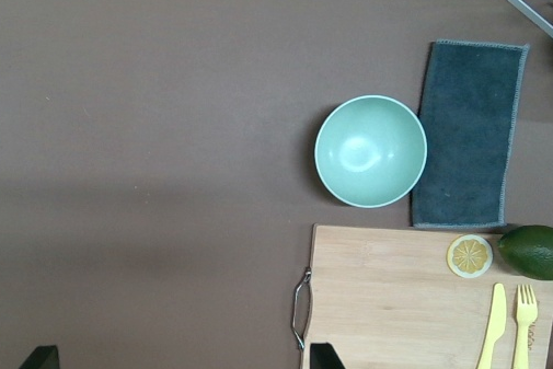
Give your best guess for how wide the lemon slice seen at 470,255 is. (Unit: cm)
About 5.9 centimetres

Next, the distance between the lemon slice seen at 470,255 and the dark grey cloth seen at 472,79. (Unit: cm)
About 22.7 centimetres

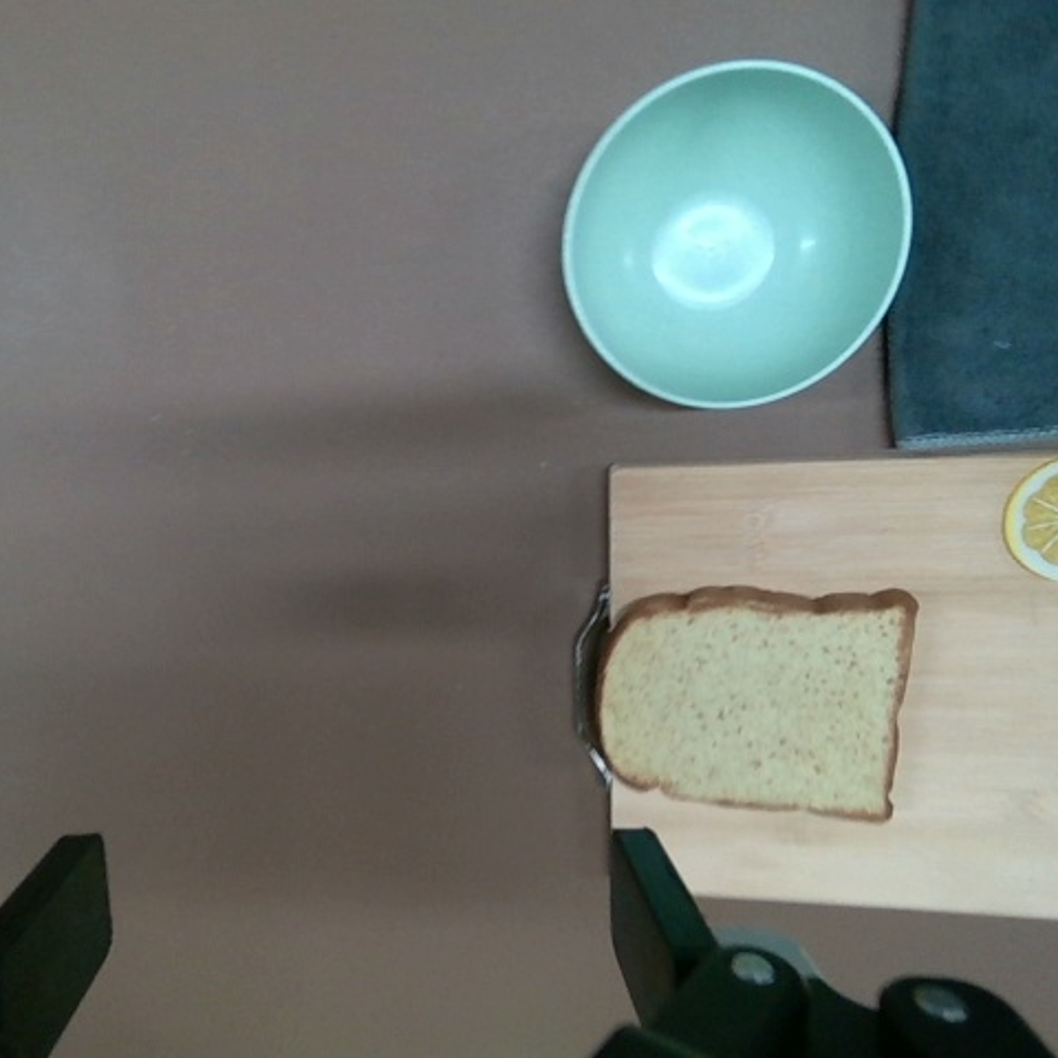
Give your best guess for how wide the pale mint-green bowl seen at 737,225 is. (Unit: cm)
About 13.3 centimetres

Next, the distance between the pale mint-green bowl seen at 737,225 and the wooden cutting board seen at 1008,761. (Unit: cm)
About 29.1 centimetres

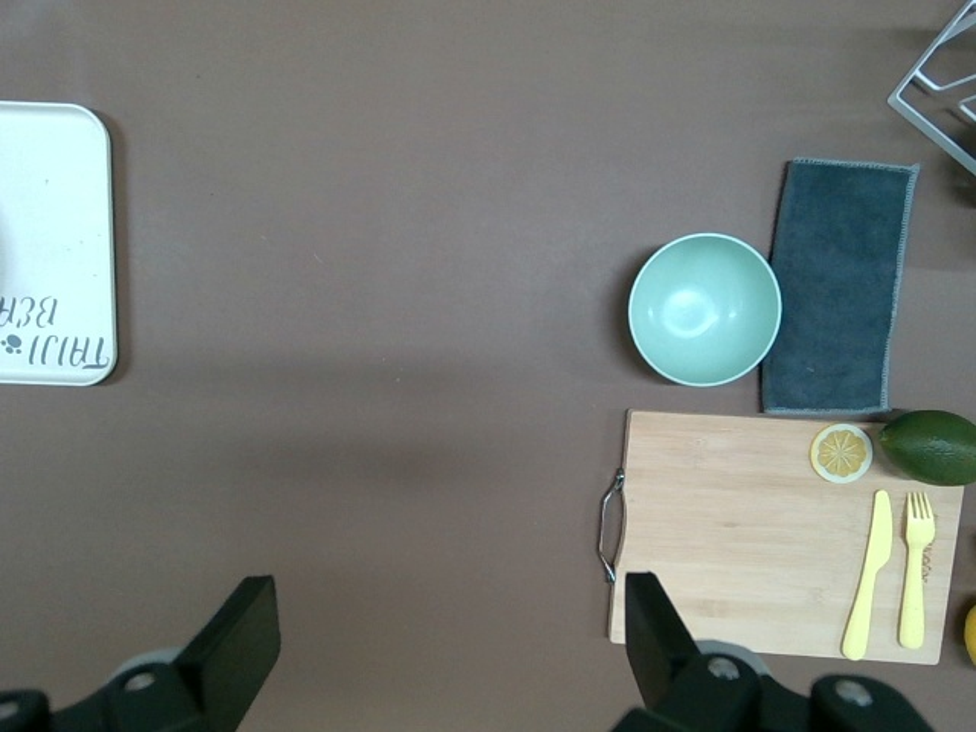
Next, the distance between the dark grey cloth seen at 842,227 and the pale yellow knife seen at 882,526. (Unit: cm)
About 29.2 centimetres

